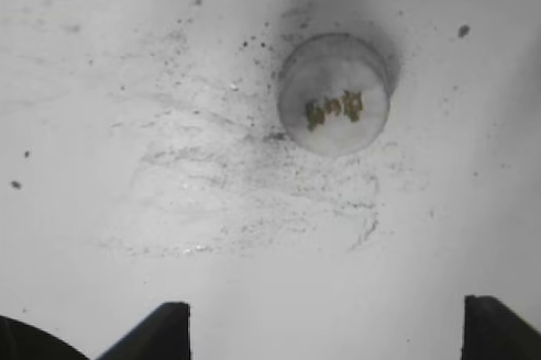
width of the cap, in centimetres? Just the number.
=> 2.8
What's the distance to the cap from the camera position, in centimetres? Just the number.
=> 13.3
